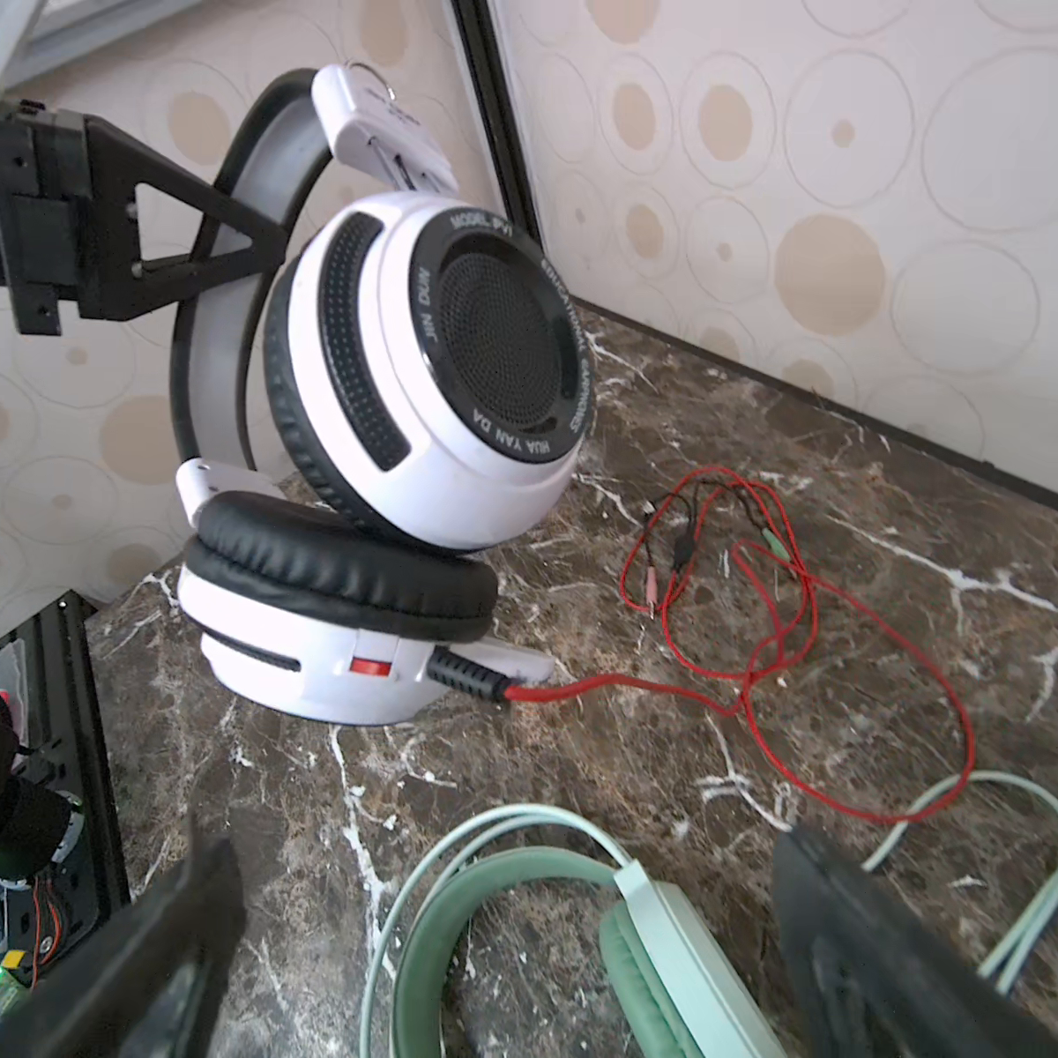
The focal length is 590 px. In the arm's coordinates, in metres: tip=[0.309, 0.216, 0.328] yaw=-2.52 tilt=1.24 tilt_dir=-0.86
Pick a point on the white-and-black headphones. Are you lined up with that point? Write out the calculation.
White-and-black headphones: at (427, 367)
Where the gripper would land if lowered vertically: (640, 1026)
Gap right in the picture ≈ -0.013 m
Gap up in the picture ≈ 0.103 m
Picture right, in the arm's axes = (cos(yaw), sin(yaw)) = (cos(-2.52), sin(-2.52)) = (-0.813, -0.582)
Picture up, in the arm's axes = (-sin(yaw), cos(yaw)) = (0.582, -0.813)
Move = gap right * picture right + gap up * picture up = -0.013 * (-0.813, -0.582) + 0.103 * (0.582, -0.813) = (0.071, -0.076) m
New position = tip + move = (0.309, 0.216) + (0.071, -0.076) = (0.380, 0.140) m
Length of the move = sqrt(0.071^2 + (-0.076)^2) = 0.104 m
Lined up (within 0.02 m)? 0.104 >= 0.02, so no
